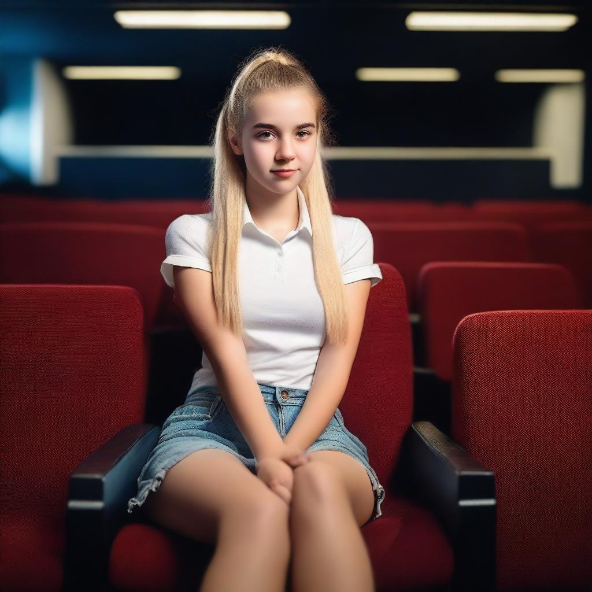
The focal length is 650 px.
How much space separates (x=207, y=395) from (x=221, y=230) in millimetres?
269

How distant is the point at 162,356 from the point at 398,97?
6259 mm

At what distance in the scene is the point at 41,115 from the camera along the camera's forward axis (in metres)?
6.63

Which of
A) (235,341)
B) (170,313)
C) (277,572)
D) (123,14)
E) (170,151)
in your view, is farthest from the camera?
(170,151)

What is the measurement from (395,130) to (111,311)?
252 inches

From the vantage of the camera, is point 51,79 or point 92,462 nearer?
point 92,462

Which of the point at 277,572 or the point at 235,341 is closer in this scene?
the point at 277,572

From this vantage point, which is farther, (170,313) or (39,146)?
(39,146)

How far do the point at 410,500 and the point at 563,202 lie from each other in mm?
5066

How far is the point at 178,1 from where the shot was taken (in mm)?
4547

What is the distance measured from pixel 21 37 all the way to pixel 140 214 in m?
4.68

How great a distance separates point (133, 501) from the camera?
91 centimetres

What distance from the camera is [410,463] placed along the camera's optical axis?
1072 millimetres

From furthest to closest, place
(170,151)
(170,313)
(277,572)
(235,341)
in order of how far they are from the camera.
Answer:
(170,151)
(170,313)
(235,341)
(277,572)

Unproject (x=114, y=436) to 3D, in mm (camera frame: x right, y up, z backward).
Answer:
(-273, -212, -983)

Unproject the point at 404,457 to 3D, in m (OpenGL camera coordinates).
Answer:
(0.18, -0.27, -1.10)

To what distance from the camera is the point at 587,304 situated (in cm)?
207

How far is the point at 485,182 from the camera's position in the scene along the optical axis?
6465 millimetres

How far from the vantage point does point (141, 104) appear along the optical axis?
703cm

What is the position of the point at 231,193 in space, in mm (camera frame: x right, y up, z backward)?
(-108, 171, -1096)

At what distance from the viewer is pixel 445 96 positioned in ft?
23.0

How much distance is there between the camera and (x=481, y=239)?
194 centimetres

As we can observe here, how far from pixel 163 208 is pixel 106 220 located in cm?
27
